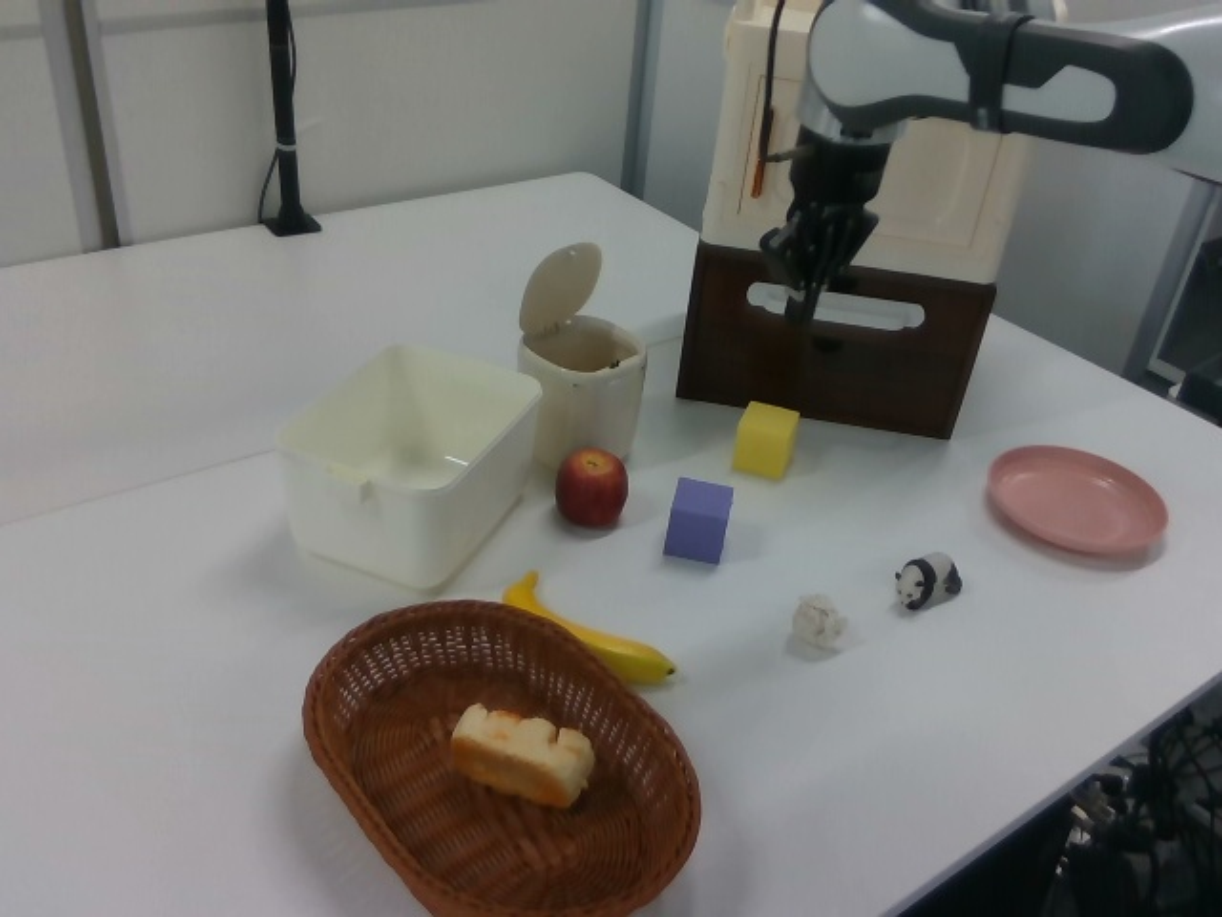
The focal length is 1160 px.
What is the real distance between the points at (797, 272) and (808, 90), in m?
0.150
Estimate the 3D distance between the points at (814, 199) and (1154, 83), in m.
0.336
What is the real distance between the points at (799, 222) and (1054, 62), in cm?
31.0
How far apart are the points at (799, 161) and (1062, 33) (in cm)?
29.7
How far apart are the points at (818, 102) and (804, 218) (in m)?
0.095
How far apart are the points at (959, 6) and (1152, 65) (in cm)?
15.6
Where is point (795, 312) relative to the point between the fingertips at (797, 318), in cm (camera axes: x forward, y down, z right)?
-2.1, -0.3, -0.5
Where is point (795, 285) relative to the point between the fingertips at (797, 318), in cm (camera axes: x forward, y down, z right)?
-5.5, -2.1, -1.0
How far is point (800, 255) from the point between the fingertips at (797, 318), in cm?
7.0
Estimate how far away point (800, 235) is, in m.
0.955
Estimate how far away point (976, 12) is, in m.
0.744
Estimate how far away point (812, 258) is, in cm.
97.9
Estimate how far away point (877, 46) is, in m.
0.722
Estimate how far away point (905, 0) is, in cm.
71.4
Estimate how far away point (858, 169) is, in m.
0.910
